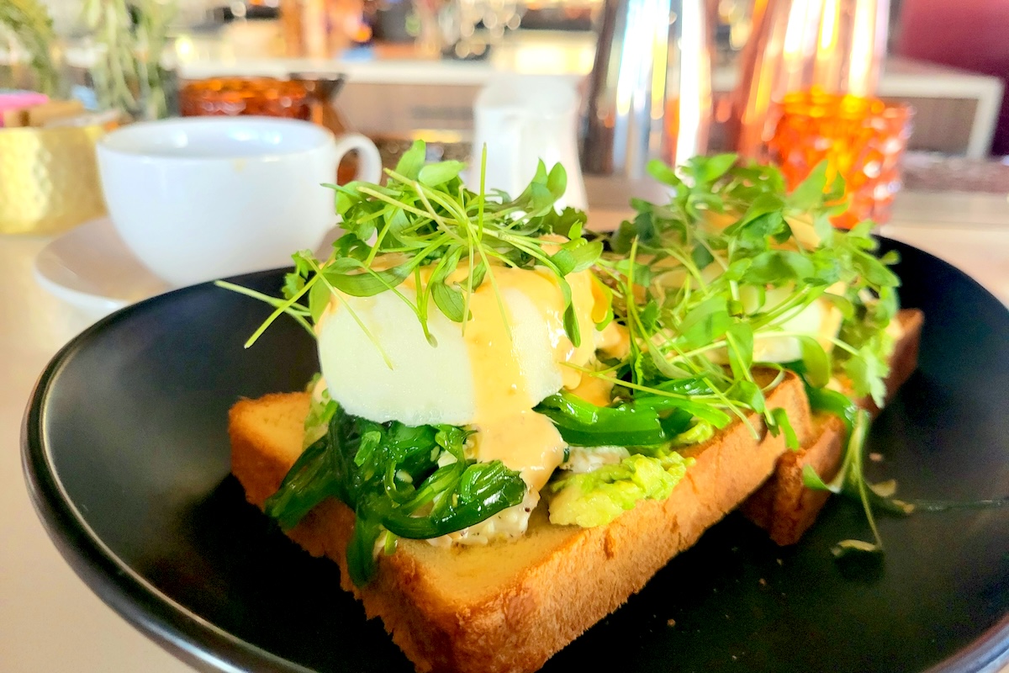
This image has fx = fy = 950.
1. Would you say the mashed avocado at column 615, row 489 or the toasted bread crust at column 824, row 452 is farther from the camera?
the toasted bread crust
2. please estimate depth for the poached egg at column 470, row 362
23.1 centimeters
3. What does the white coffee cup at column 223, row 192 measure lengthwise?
10.3 centimeters
